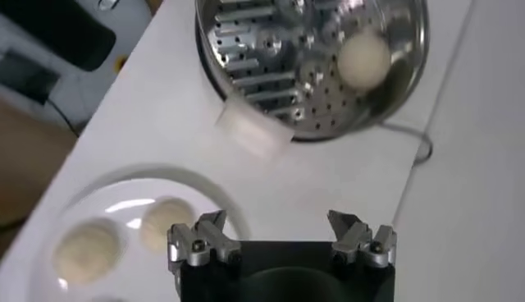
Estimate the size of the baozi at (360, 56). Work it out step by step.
Physical size ~ 7.5 cm
Edges: (347, 39), (380, 82)
Size in pixels = sqrt((380 - 347)**2 + (82 - 39)**2) = 54 px
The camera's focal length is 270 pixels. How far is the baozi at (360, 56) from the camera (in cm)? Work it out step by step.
Distance from the camera = focal length * physical size / size in pixels = 270 * 7.5 / 54 = 37.5 cm
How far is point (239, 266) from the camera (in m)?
0.14
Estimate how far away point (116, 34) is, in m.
0.94
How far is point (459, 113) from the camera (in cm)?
53.3
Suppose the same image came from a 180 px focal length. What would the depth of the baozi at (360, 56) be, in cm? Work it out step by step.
Distance from the camera = focal length * physical size / size in pixels = 180 * 7.5 / 54 = 25.0 cm
